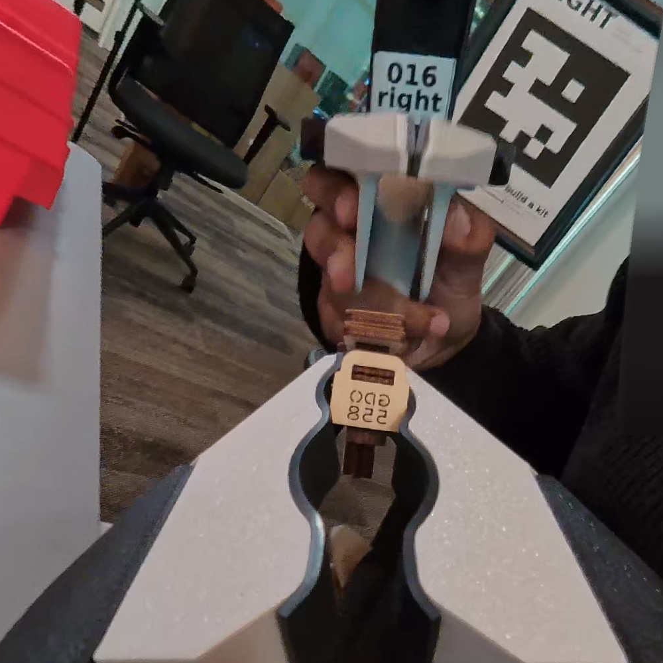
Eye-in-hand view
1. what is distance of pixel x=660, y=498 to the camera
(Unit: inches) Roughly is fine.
9 in
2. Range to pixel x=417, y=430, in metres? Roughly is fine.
0.10 m
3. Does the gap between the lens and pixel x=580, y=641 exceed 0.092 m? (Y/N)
N
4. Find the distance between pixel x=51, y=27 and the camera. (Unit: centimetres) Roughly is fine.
46 cm
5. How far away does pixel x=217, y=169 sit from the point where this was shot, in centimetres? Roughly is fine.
212 cm
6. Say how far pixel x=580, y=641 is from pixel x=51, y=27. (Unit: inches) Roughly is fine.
21 in
